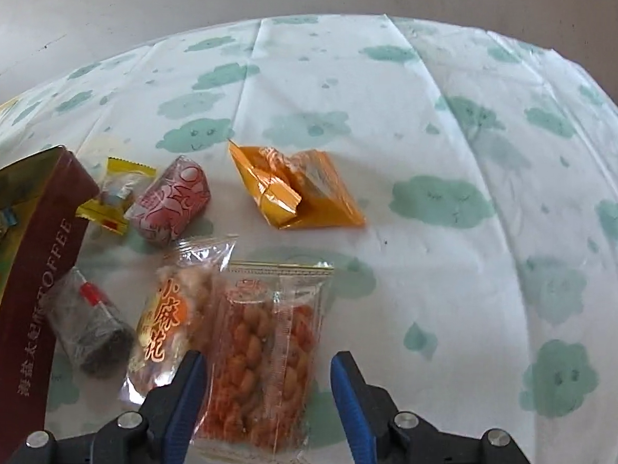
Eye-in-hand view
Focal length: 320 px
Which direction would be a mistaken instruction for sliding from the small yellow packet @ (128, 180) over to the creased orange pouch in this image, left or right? left
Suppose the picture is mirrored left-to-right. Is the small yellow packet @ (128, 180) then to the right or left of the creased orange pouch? right
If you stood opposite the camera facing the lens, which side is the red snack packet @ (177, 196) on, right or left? right
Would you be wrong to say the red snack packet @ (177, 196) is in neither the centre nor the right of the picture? no
